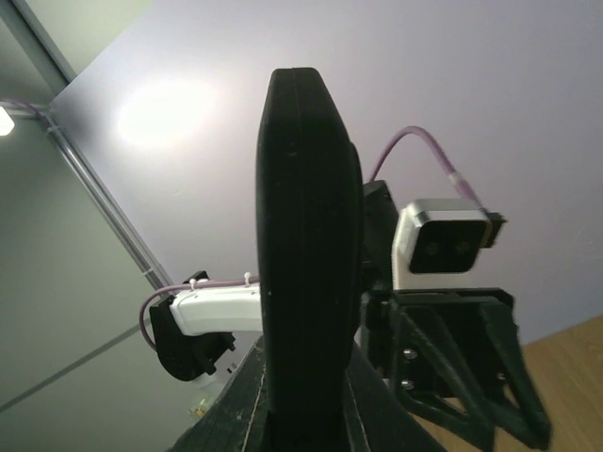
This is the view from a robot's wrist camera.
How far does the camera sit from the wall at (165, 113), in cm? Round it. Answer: 76cm
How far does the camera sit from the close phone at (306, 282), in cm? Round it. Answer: 6cm
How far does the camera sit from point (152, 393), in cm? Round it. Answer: 97cm
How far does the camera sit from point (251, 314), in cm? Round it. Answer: 42cm
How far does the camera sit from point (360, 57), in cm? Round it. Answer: 67cm
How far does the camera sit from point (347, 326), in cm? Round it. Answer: 6cm
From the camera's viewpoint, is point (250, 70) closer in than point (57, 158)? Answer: yep
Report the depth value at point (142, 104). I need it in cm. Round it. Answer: 77cm
